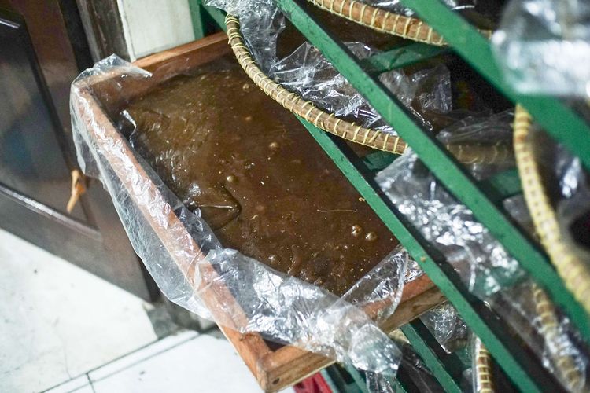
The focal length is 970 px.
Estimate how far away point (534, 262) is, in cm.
131.1
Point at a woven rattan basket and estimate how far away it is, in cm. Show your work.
Position in the image: (339, 123)
Endpoints: (230, 45), (502, 160)
Apparent span = √((502 − 230)² + (160 − 45)²) = 295 px
Real span ≈ 50.0 cm
Distance = focal length × real span ÷ apparent span = 970 × 50.0 ÷ 295 = 164.4 cm
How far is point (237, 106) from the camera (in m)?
2.020
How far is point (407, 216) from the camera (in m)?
1.536
